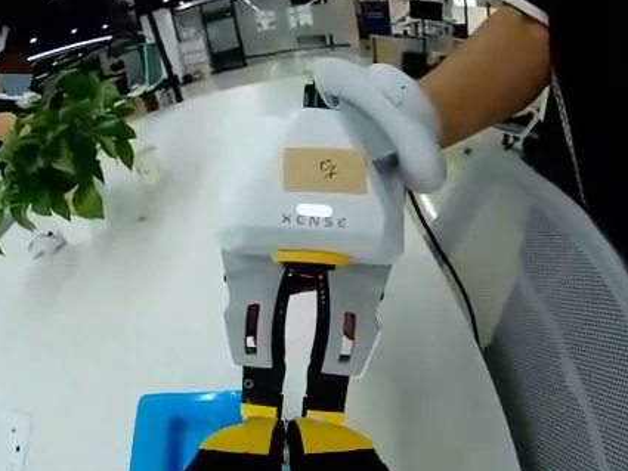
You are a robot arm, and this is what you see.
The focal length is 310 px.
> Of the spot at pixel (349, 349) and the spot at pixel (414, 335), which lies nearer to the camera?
the spot at pixel (349, 349)
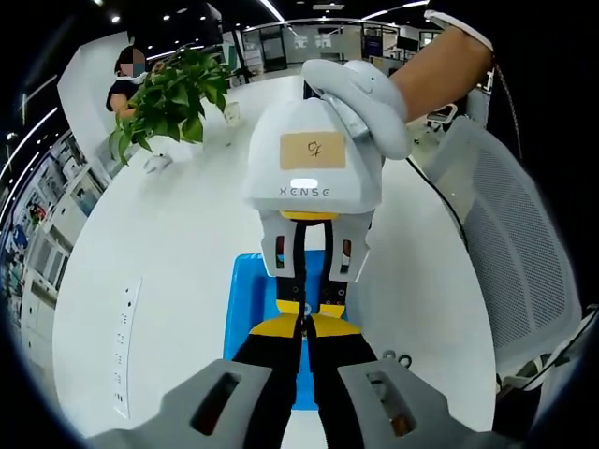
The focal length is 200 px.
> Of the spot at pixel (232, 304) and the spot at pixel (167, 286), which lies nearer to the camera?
the spot at pixel (232, 304)
